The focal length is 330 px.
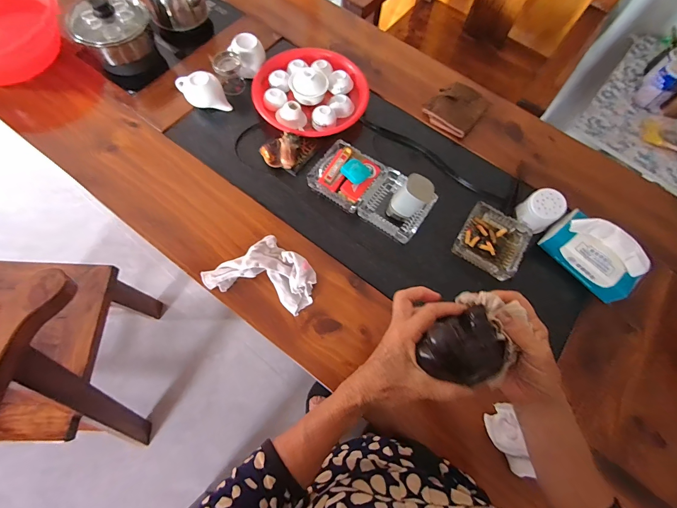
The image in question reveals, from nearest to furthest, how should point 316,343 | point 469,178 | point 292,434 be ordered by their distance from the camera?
point 292,434
point 316,343
point 469,178

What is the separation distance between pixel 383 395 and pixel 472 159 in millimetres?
594

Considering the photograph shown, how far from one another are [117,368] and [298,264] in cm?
100.3

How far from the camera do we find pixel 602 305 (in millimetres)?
612

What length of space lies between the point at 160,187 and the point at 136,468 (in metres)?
0.988

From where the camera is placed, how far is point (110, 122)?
71.4 cm

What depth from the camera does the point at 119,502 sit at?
1.047m

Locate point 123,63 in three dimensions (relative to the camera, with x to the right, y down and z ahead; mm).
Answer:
(-486, -432, 743)

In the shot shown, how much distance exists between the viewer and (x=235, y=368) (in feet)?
4.073

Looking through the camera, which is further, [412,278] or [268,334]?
[412,278]

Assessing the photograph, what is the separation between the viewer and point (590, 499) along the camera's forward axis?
1.077 ft

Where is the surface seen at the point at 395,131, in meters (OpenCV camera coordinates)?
(0.133, -0.285, 0.761)

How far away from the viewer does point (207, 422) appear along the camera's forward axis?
3.830 feet

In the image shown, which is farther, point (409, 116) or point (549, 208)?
point (409, 116)

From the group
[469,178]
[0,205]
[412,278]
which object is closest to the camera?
[412,278]

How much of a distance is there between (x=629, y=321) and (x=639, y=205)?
0.877 feet

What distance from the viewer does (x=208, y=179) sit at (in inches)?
26.52

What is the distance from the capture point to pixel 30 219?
4.609 feet

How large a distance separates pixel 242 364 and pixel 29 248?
3.375ft

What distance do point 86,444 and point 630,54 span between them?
225.7 cm

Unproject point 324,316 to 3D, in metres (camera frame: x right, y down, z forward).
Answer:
(-0.025, 0.111, 0.583)

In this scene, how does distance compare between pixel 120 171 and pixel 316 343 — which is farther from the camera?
pixel 120 171

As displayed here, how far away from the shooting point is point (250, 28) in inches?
32.94
